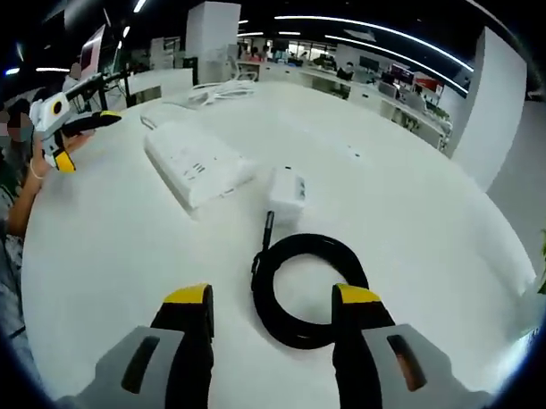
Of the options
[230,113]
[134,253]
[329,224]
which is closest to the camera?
[134,253]

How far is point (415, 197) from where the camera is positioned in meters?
0.256

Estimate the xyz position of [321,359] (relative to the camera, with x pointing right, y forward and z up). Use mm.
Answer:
(36, 101, -114)

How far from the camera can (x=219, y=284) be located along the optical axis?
0.453 feet

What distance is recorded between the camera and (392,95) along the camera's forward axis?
7.857 feet

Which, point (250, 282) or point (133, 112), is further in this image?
point (133, 112)

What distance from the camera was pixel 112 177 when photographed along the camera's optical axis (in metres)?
0.219

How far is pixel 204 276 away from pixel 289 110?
0.465 metres

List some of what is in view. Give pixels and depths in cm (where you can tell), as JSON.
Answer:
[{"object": "power strip", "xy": [196, 162], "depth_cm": 19.7}, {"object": "black cable", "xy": [301, 296]}, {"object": "white charger", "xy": [285, 194], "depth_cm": 16.5}, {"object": "desk", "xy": [417, 215], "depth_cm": 22.5}]

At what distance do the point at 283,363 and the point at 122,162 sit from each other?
353 millimetres

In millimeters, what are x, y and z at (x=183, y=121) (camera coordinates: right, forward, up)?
(-202, 365, 190)

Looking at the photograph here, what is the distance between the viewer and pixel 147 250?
0.487 feet

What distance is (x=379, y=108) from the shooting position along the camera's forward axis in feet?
5.560

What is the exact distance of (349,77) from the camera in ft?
7.216

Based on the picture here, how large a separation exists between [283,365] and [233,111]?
1.595 feet

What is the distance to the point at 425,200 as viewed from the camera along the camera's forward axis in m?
0.258

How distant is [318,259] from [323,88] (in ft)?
10.004

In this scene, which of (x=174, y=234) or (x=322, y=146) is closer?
(x=174, y=234)
